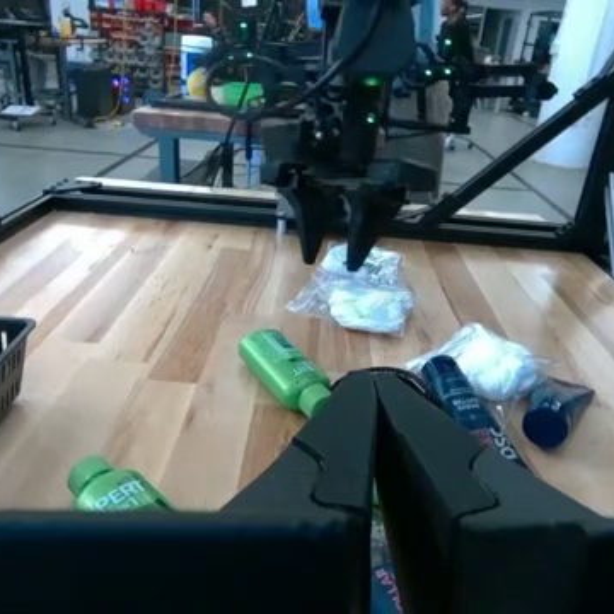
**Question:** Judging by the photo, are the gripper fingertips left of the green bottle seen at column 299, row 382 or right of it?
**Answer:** right

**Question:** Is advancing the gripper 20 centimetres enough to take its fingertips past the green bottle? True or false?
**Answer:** false

